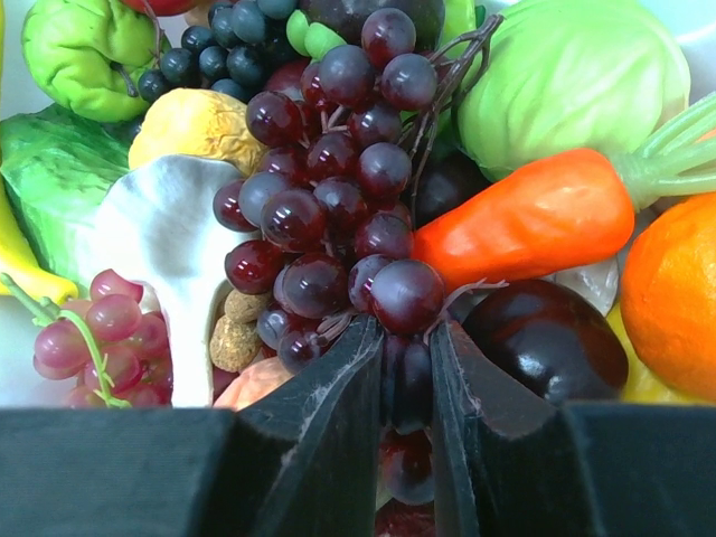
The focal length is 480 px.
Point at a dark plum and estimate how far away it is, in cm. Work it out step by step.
Position in the image: (548, 336)
Opposite edges: (490, 294), (620, 391)
Size in pixels = √((620 − 490)² + (391 − 294)²) = 162 px
Real size ≈ 5.6 cm
Distance from the camera = focal length × real size / size in pixels = 480 × 5.6 / 162 = 16.6 cm
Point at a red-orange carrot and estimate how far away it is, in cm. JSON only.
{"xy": [526, 218], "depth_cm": 16.8}
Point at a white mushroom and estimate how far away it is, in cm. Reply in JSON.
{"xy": [163, 235], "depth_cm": 18.3}
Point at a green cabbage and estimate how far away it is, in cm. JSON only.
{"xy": [572, 85], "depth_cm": 17.4}
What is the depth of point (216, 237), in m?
0.19
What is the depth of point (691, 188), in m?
0.16
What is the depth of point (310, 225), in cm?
15.4
